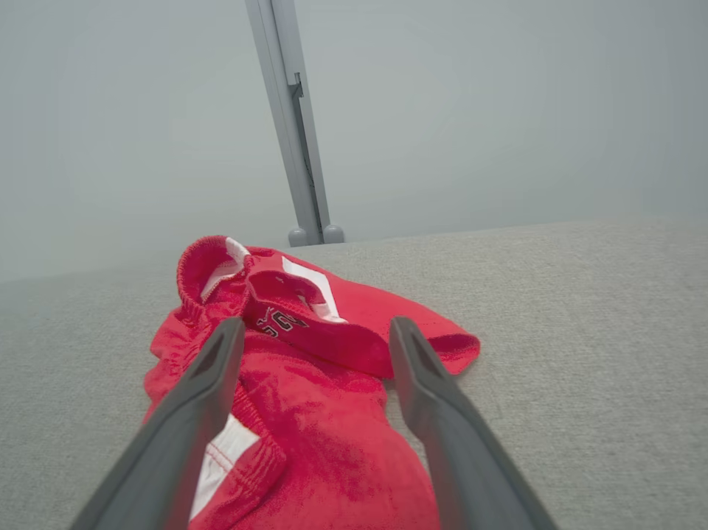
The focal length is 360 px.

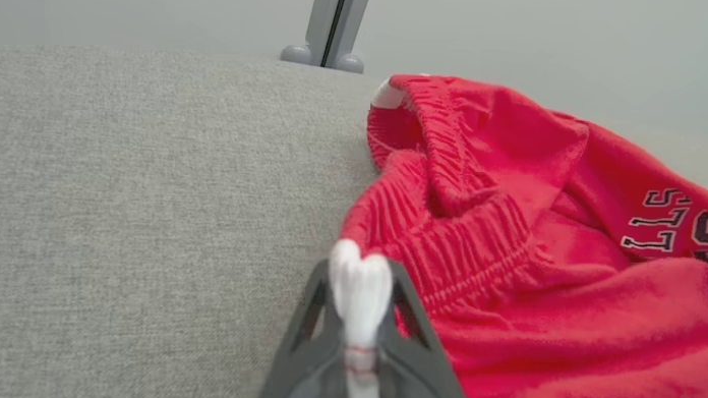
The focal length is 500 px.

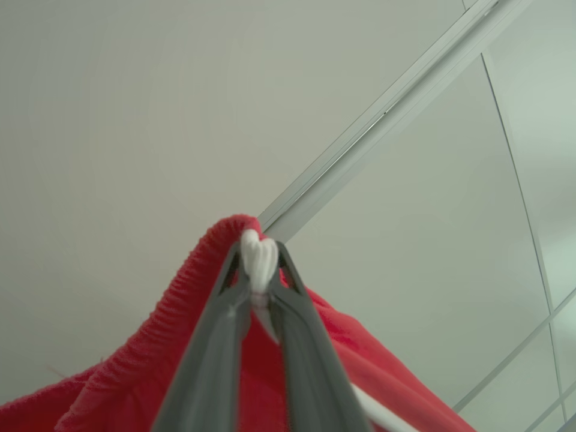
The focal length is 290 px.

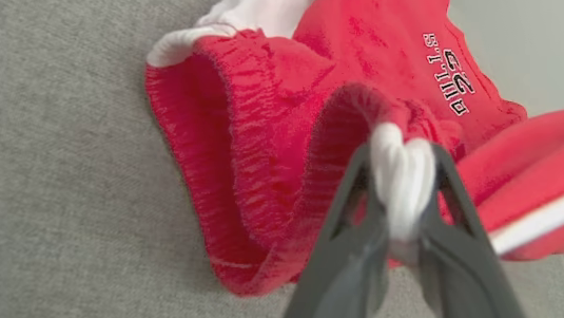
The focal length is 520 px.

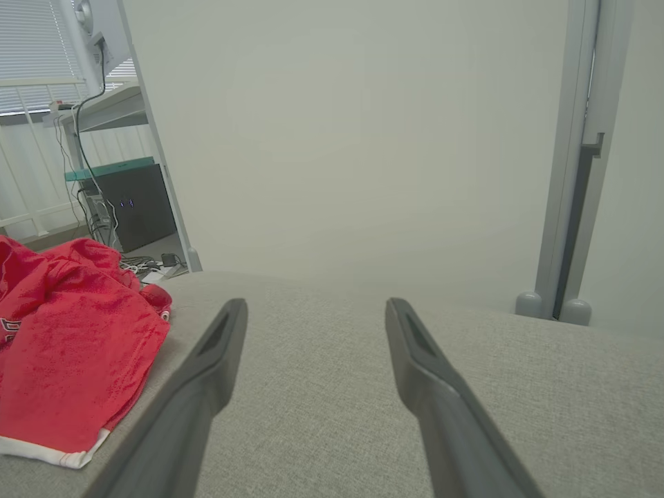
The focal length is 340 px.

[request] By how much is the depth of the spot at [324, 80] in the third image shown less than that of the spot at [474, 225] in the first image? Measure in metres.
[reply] 0.274 m.
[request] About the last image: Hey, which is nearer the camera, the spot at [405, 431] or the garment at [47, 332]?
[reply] The spot at [405, 431].
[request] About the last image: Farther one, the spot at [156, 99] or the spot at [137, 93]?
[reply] The spot at [137, 93].
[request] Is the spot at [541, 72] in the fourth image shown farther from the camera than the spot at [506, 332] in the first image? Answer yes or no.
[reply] Yes.
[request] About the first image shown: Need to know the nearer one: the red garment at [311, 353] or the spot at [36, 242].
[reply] The red garment at [311, 353].
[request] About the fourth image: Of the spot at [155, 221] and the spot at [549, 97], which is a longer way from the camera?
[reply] The spot at [549, 97].
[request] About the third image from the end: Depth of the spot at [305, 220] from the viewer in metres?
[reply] 0.497 m.
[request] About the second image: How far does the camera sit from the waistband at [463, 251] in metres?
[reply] 0.162 m.
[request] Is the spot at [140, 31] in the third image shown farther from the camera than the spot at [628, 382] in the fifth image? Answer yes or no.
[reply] Yes.
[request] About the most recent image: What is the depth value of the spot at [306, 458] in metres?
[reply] 0.194 m.
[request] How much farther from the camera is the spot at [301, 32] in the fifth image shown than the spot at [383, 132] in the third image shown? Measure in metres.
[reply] 0.181 m.
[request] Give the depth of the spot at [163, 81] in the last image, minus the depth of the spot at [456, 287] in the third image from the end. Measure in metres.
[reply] 0.133 m.
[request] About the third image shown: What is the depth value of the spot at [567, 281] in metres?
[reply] 1.028 m.
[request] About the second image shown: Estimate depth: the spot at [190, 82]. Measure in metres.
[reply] 0.269 m.
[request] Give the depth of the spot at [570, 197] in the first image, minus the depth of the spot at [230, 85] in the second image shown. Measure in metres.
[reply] 0.372 m.
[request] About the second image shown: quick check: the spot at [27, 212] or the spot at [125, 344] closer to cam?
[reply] The spot at [125, 344].
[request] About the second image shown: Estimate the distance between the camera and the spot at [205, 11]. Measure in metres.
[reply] 0.591 m.
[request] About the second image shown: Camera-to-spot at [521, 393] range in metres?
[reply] 0.146 m.
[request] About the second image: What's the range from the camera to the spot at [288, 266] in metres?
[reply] 0.179 m.
